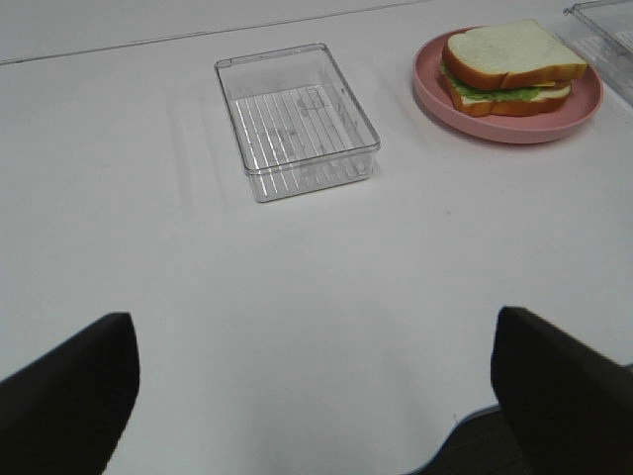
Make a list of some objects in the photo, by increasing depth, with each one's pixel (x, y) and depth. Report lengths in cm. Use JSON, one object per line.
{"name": "sandwich", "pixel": [519, 68], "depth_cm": 52.3}
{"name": "clear wire basket", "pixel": [299, 127], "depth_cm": 55.6}
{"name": "pink plate", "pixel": [586, 97], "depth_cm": 55.8}

